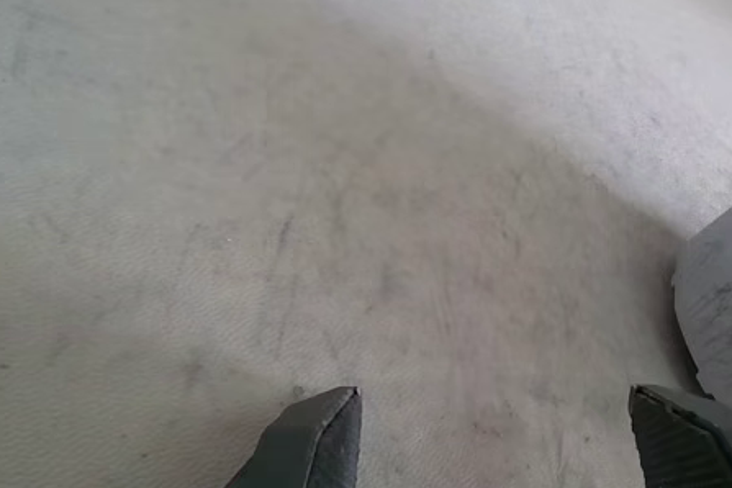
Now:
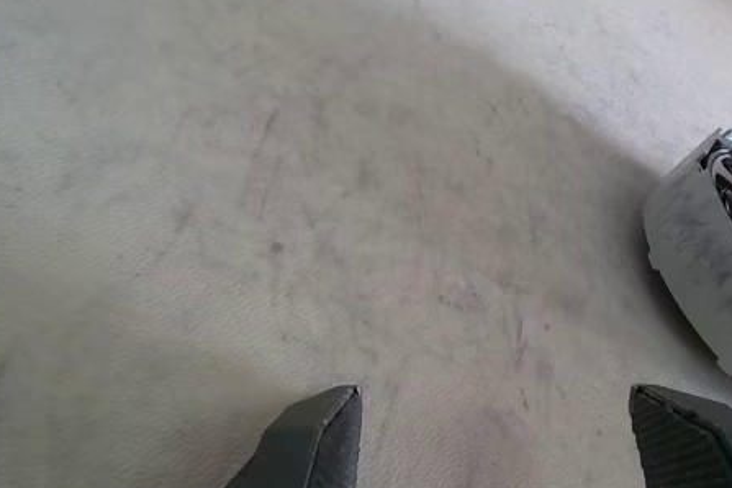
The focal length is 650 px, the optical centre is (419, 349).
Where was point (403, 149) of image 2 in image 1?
[426, 239]
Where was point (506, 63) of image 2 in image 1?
[526, 120]
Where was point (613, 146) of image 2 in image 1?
[639, 205]
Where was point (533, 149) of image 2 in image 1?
[559, 221]
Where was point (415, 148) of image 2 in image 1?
[438, 236]
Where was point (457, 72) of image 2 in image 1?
[477, 138]
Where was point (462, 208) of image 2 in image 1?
[491, 303]
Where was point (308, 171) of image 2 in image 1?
[327, 281]
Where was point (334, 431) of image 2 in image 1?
on the gripper
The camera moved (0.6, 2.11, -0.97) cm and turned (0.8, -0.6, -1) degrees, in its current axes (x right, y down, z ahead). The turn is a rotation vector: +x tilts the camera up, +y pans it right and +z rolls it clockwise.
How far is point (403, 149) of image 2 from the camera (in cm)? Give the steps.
Same point in image 1: (426, 239)
Lens distortion: small
Without the rotation = (426, 239) rotated by (-0.8, 0.6, 1) degrees = (435, 248)
Disparity in y = 248 - 149 = 99 px
Pixels from centre = 248 - 349 = -101 px
Depth = (focal length × move down - pixels from centre × move ahead) / disparity = (650 × 2.11 - (-101) × (-0.97)) / 99 = (1371.5 - 97.97) / 99 = 1273.53 / 99 = 12.9 cm
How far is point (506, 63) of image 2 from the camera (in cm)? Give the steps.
Same point in image 1: (526, 120)
Lens distortion: small
Without the rotation = (526, 120) rotated by (-0.8, 0.6, 1) degrees = (536, 132)
Disparity in y = 132 - 63 = 69 px
Pixels from centre = 132 - 349 = -217 px
Depth = (focal length × move down - pixels from centre × move ahead) / disparity = (650 × 2.11 - (-217) × (-0.97)) / 69 = (1371.5 - 210.49) / 69 = 1161.01 / 69 = 16.8 cm
